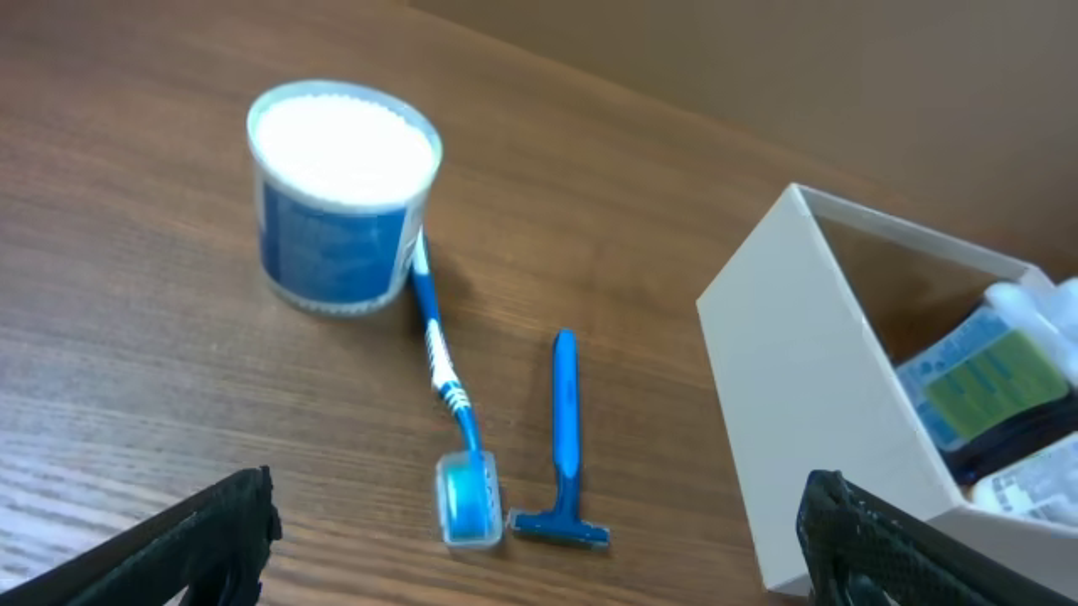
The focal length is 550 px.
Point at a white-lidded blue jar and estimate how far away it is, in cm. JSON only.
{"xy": [346, 145], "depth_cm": 23.3}
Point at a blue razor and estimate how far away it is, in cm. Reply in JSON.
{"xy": [556, 524], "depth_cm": 22.9}
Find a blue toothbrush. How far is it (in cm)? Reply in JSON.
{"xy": [465, 473], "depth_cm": 23.0}
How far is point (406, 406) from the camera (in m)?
0.25
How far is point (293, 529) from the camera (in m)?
0.20
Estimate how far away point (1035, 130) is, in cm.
58.9
